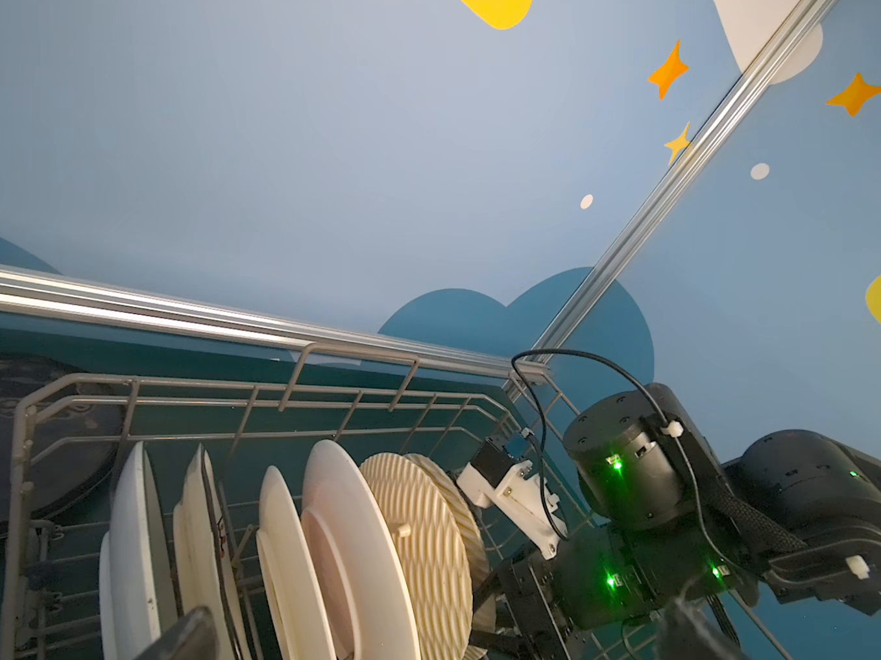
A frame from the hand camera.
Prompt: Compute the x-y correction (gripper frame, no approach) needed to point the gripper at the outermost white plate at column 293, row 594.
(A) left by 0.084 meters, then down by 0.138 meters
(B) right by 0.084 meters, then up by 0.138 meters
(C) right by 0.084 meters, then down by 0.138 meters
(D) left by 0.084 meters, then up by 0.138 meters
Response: A

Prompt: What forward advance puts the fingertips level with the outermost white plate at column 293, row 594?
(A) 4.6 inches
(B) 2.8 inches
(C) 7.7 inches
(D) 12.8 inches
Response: A

